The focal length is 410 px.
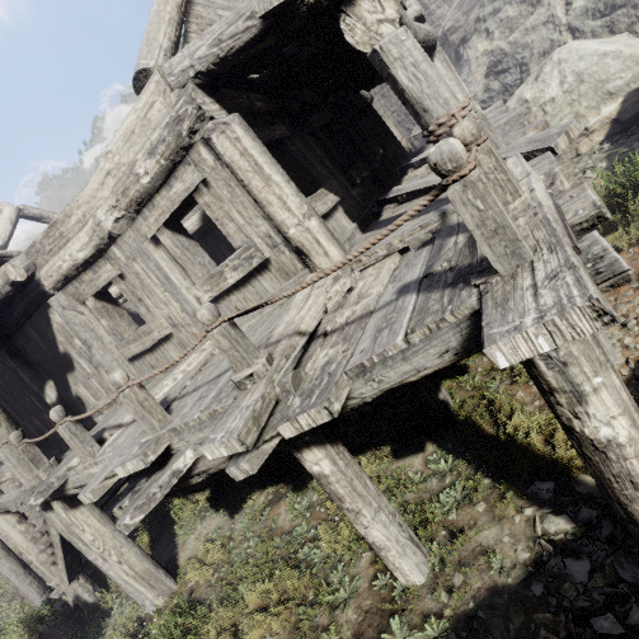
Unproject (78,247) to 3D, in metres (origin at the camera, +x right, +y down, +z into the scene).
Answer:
(-3.83, -1.13, 6.43)

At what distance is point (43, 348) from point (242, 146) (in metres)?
6.24

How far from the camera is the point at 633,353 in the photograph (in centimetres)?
461

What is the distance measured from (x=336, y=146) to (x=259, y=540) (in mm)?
7384

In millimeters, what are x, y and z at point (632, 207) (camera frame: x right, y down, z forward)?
(4778, -1689, 6474)

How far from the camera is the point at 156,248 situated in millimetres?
6045

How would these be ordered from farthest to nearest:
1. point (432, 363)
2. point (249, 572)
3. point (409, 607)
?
point (249, 572), point (409, 607), point (432, 363)

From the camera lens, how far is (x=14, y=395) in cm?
925

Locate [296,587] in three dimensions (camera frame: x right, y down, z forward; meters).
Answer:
(-0.28, 3.26, 4.74)

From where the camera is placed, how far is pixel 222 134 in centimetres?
481

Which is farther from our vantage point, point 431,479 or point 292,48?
point 292,48

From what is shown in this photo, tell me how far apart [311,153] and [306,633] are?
682 centimetres

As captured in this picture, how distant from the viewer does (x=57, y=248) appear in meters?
6.74

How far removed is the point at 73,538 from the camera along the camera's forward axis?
5952 mm

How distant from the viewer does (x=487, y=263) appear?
8.66 feet

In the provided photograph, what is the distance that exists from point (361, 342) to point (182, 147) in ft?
11.9

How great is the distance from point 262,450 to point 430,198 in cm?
203

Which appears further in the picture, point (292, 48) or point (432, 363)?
point (292, 48)

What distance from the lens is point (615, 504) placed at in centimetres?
272

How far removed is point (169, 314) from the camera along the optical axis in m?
6.55

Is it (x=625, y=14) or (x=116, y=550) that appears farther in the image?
(x=625, y=14)

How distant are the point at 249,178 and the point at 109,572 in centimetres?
632

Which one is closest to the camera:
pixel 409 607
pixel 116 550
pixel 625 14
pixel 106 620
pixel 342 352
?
pixel 342 352
